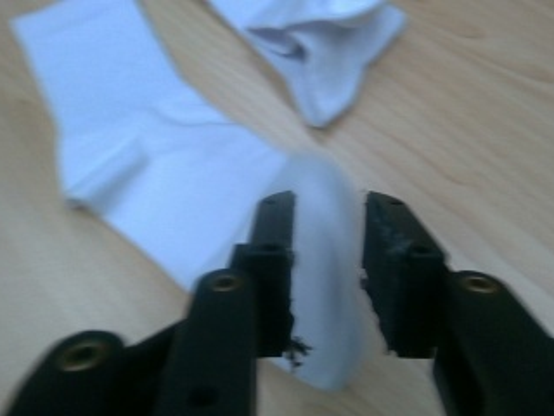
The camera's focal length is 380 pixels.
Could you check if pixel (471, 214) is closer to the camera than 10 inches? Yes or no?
yes

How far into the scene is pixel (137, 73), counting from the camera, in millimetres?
I'd say 218 millimetres.

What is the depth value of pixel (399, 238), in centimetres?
I'd say 8.0 centimetres.

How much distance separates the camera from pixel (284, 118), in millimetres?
Roughly 208 millimetres.

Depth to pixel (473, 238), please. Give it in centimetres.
Maybe 18.0 centimetres.

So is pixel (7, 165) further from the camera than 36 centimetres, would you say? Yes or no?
no

